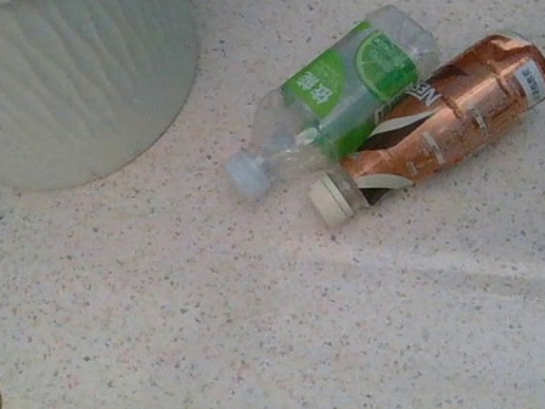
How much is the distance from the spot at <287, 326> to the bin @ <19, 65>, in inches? 8.6
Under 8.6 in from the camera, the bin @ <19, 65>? no
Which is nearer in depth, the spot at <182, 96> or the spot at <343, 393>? spot at <343, 393>
